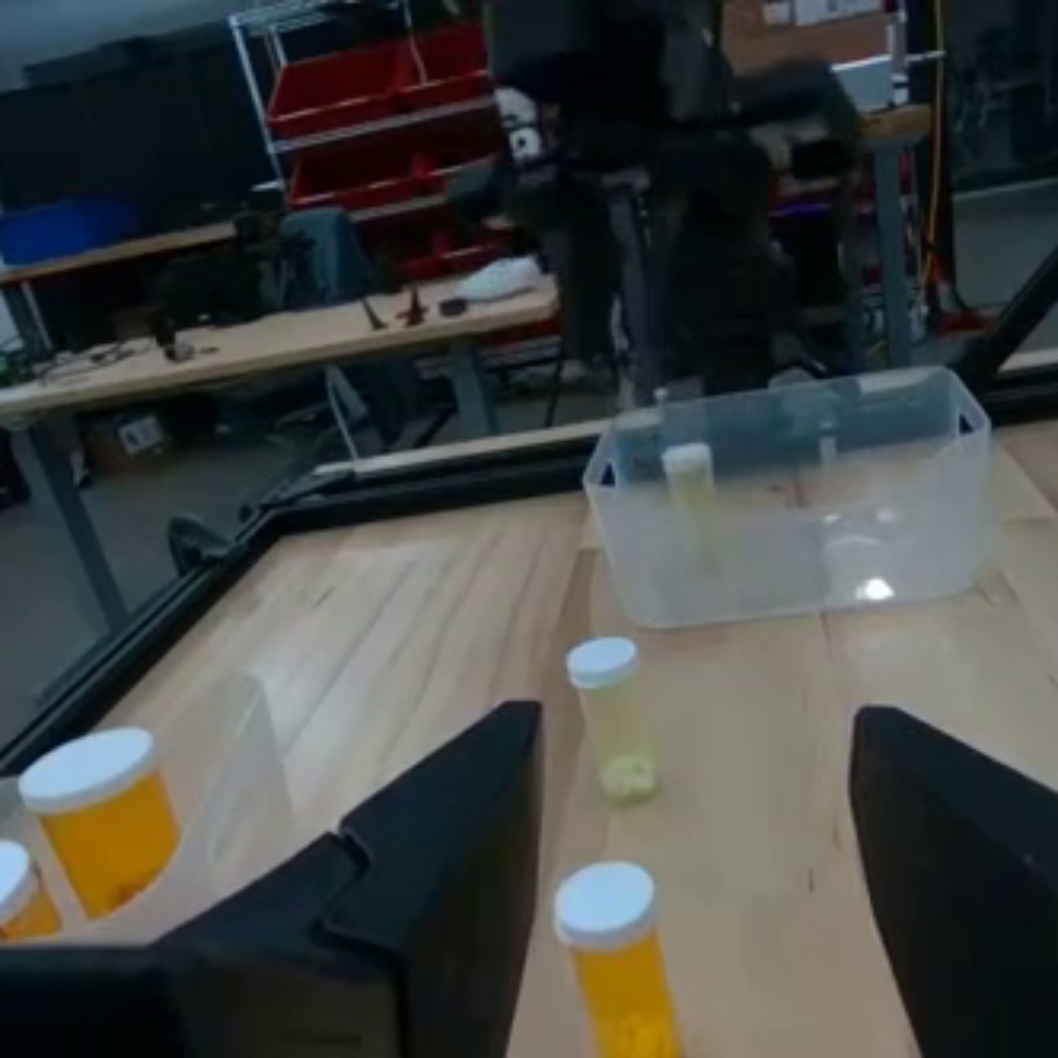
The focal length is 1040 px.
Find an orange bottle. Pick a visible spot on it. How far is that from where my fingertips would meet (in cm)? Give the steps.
Where the fingertips would meet: at (718, 763), depth ~ 11.0 cm
Orange bottle: at (616, 976), depth ~ 26.4 cm
Ahead = object depth - fingertip depth = 26.4 - 11.0 = 15.4 cm
Right of the fingertips ~ -1.2 cm
Down from the fingertips ~ 8.2 cm
Straight-line distance = sqrt(ahead**2 + right**2 + down**2) = sqrt(15.4**2 + (-1.2)**2 + 8.2**2) = 17.5 cm
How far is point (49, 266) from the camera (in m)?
3.324
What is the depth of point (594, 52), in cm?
38.0
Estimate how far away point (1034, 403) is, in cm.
71.5
